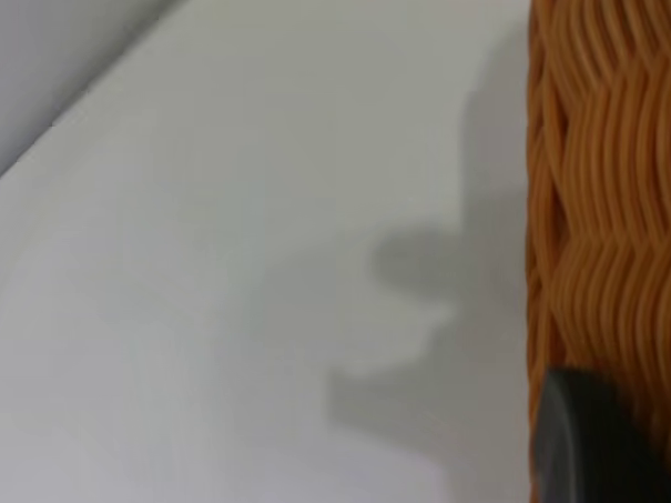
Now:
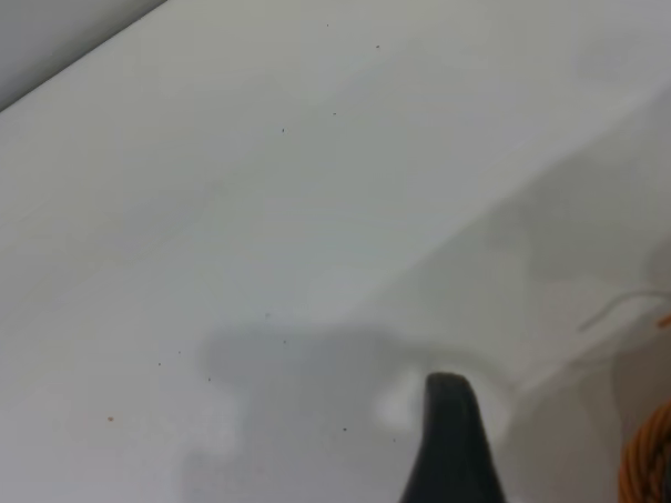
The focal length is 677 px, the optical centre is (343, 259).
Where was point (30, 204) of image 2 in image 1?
[124, 192]
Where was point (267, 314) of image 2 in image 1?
[362, 277]
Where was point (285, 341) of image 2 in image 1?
[383, 303]
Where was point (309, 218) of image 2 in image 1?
[395, 168]
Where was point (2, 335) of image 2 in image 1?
[117, 322]
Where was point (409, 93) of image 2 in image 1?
[494, 6]
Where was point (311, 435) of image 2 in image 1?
[421, 399]
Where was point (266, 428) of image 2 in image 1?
[374, 394]
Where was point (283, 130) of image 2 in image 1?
[357, 75]
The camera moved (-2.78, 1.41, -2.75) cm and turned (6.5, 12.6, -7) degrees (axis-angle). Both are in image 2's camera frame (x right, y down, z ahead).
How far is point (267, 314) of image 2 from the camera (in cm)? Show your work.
Match in image 1: (362, 277)
Lens distortion: small
Without the rotation = (362, 277) rotated by (-6.5, -12.6, 7) degrees = (204, 349)
Shift in x = 204 - 267 = -63 px
Pixels from centre = 204 - 343 = -139 px
Depth = (focal length * move right - pixels from centre * move ahead) / shift = (677 * (-2.78) - (-139) * (-2.75)) / (-63) = (-1882.06 - 382.25) / (-63) = -2264.31 / (-63) = 35.9 cm
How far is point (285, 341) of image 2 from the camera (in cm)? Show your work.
Match in image 1: (383, 303)
Lens distortion: small
Without the rotation = (383, 303) rotated by (-6.5, -12.6, 7) degrees = (222, 378)
Shift in x = 222 - 285 = -63 px
Pixels from centre = 222 - 343 = -121 px
Depth = (focal length * move right - pixels from centre * move ahead) / shift = (677 * (-2.78) - (-121) * (-2.75)) / (-63) = (-1882.06 - 332.75) / (-63) = -2214.81 / (-63) = 35.2 cm
